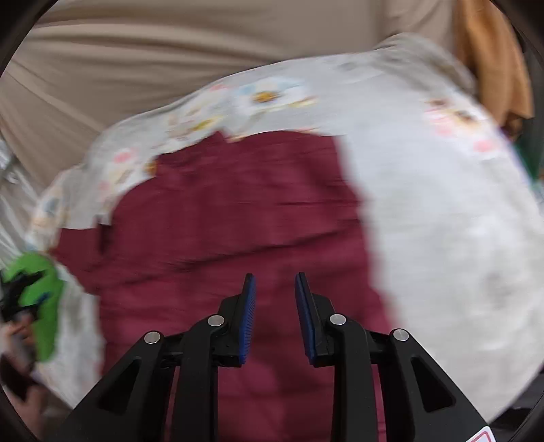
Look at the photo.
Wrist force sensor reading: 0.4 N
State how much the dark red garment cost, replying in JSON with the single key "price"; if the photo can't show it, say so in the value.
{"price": "can't tell from the photo"}

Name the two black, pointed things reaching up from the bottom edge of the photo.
The gripper's fingers

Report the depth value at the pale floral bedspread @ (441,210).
about 242 mm

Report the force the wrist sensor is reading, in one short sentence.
The wrist force sensor reads 0.4 N.

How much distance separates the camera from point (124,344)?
about 233 mm

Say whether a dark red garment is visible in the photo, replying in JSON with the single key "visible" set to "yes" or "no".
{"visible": "yes"}

